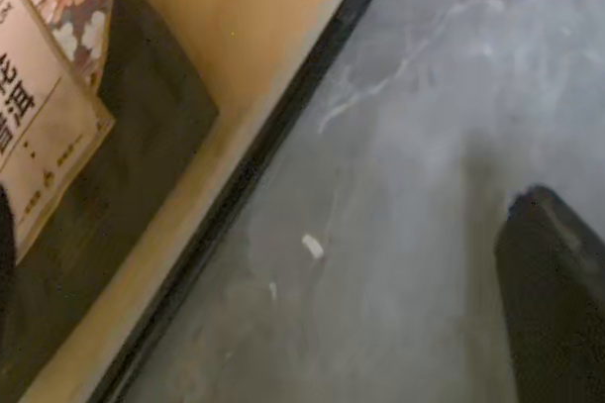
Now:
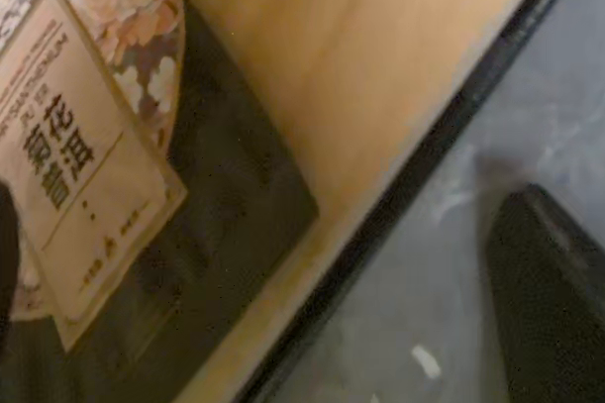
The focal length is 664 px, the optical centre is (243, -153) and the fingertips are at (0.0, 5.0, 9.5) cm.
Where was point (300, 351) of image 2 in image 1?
[211, 251]
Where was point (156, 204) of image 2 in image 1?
[89, 136]
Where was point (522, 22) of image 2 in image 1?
out of view
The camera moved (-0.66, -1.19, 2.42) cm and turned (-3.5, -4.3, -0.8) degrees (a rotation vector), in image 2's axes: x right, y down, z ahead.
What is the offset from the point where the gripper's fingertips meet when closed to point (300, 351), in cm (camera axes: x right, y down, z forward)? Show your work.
In image 1: (211, 251)
Lens distortion: small
With the camera's turn undone = (211, 251) rotated by (3.5, 4.3, 0.8) degrees = (256, 197)
Parallax in y = 197 − 351 = -154 px
Pixels from centre = 197 − (-153) = 350 px
Depth = (focal length × move down − pixels from centre × move ahead) / parallax = (664 × (-1.19) − 350 × 2.42) / (-154) = (-790.16 − 847) / (-154) = -1637.16 / (-154) = 10.6 cm
Right of the camera ≈ 0.9 cm
Down from the camera ≈ 7.5 cm
Offset = (right, down, depth) − fingertips = (0.9, 7.5, 10.6) − (0.0, 5.0, 9.5) = (0.9, 2.5, 1.1) cm
Is that point where the fingertips would close? no
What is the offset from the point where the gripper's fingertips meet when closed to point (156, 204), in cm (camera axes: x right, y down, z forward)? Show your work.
In image 1: (89, 136)
Lens distortion: small
With the camera's turn undone = (89, 136) rotated by (3.5, 4.3, 0.8) degrees = (140, 83)
Parallax in y = 83 − 204 = -121 px
Pixels from centre = 83 − (-153) = 236 px
Depth = (focal length × move down − pixels from centre × move ahead) / parallax = (664 × (-1.19) − 236 × 2.42) / (-121) = (-790.16 − 571.12) / (-121) = -1361.28 / (-121) = 11.3 cm
Right of the camera ≈ -1.5 cm
Down from the camera ≈ 5.8 cm
Offset = (right, down, depth) − fingertips = (-1.5, 5.8, 11.3) − (0.0, 5.0, 9.5) = (-1.5, 0.8, 1.8) cm
Is that point where the fingertips would close? maybe
